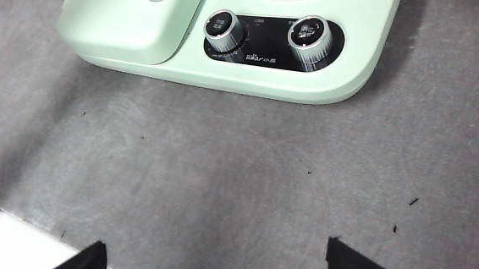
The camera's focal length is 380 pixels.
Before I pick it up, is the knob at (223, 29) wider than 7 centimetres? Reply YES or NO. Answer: NO.
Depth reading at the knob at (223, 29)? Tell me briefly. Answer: Around 34.7 centimetres.
